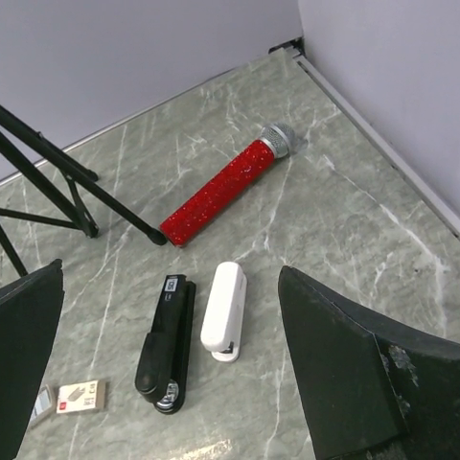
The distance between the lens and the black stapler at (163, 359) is 38.7 cm.
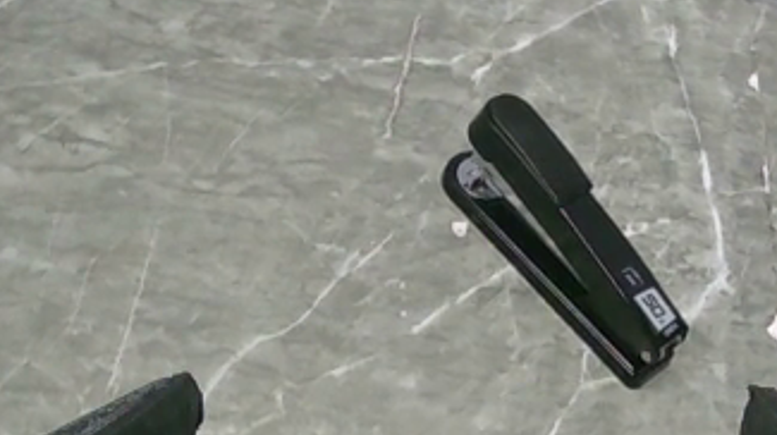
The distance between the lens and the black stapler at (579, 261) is 44.1 cm.
